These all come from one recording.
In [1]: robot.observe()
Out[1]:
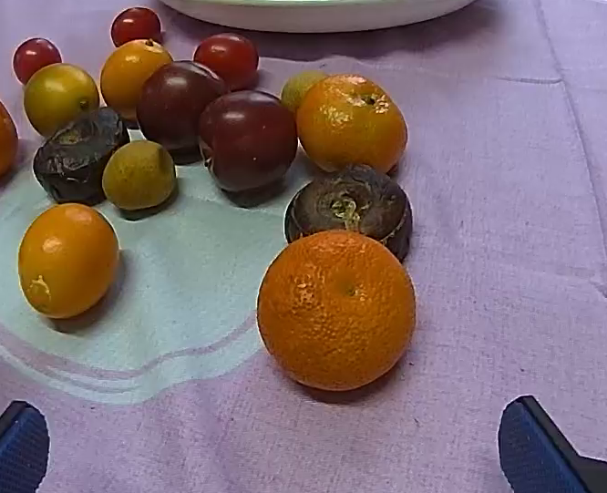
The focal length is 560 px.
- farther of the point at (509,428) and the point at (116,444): point at (116,444)
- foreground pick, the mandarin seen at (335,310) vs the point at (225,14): mandarin seen at (335,310)
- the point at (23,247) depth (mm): 168
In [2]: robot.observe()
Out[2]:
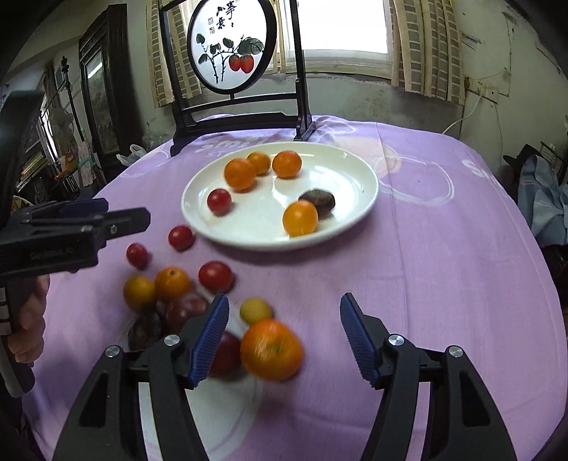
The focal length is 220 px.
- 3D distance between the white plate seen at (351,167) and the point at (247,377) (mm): 292
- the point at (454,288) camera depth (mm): 162
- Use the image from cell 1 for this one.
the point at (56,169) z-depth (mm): 210
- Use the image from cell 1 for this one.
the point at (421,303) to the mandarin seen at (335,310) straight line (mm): 46
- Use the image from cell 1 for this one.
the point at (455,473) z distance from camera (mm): 137
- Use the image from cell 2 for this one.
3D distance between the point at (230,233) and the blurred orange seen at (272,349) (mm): 149
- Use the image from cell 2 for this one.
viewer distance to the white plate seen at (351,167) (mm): 298
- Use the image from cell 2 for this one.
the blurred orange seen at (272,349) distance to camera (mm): 123
